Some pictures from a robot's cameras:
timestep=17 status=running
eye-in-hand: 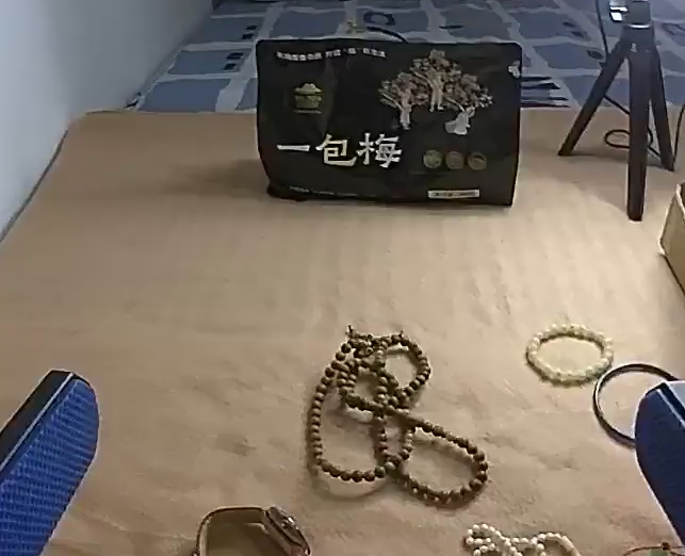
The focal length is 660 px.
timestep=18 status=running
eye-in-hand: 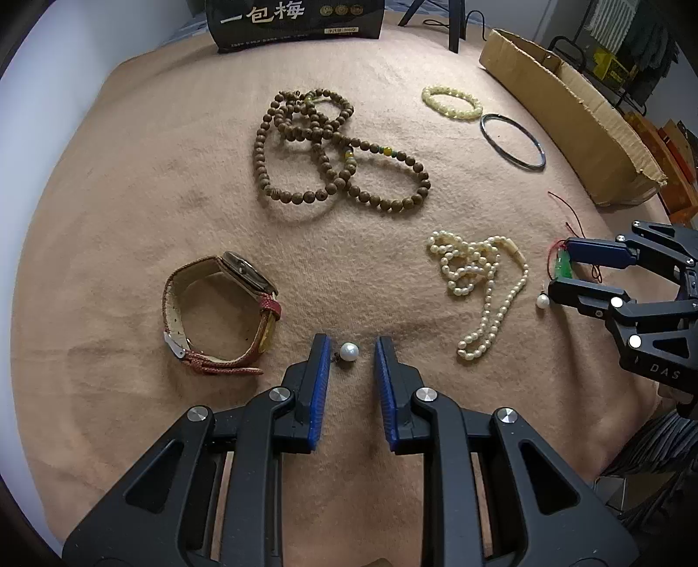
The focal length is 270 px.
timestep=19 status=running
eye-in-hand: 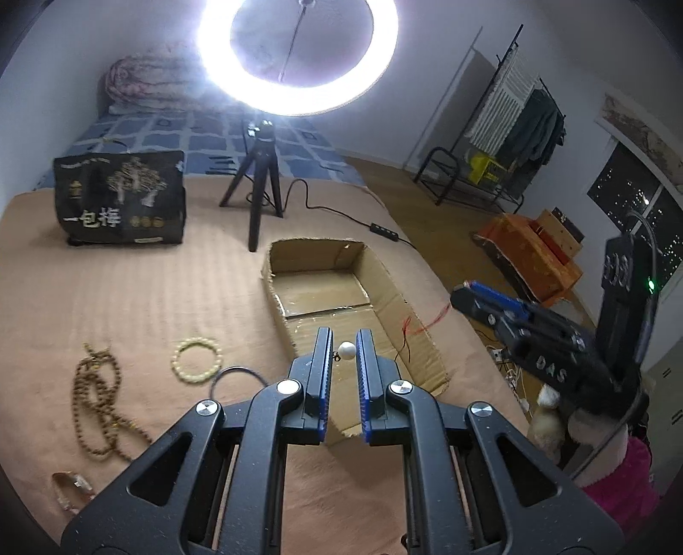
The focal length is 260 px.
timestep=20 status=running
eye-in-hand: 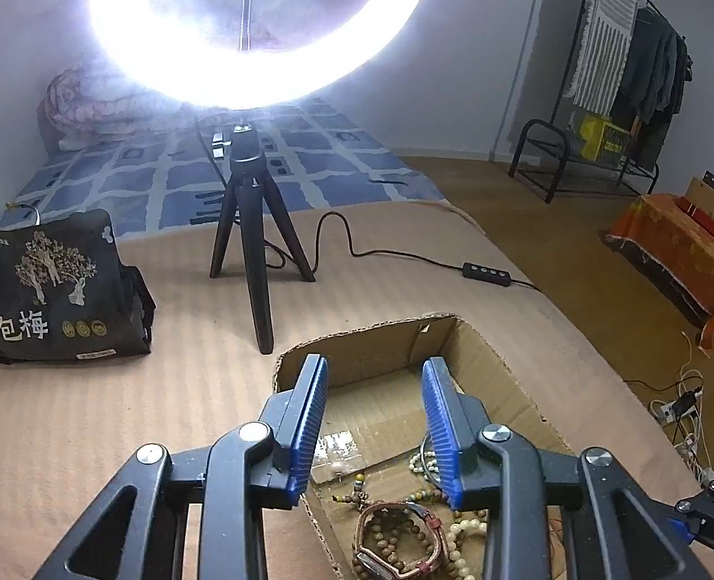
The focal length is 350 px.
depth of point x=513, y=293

approximately 17.2 in

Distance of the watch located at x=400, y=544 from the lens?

approximately 7.7 in

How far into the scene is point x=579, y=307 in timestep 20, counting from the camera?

approximately 38.3 in

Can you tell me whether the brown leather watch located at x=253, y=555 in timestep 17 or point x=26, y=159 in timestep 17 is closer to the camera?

the brown leather watch located at x=253, y=555 in timestep 17

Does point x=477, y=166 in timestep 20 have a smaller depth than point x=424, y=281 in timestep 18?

nope

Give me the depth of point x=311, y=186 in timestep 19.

approximately 24.8 in

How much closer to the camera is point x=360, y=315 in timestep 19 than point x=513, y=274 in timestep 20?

3.4 in

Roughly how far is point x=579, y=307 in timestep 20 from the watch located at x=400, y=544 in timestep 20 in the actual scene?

approximately 41.2 in

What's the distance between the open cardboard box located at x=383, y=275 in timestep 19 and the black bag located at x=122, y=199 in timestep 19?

approximately 16.2 in

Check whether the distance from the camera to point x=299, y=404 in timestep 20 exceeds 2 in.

yep

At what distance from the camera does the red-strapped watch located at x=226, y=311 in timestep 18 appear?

approximately 4.9 in

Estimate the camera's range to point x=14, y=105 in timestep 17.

approximately 23.2 in

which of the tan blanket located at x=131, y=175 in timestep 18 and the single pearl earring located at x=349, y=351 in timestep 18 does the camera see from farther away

the tan blanket

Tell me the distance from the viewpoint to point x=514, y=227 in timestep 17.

approximately 22.0 in

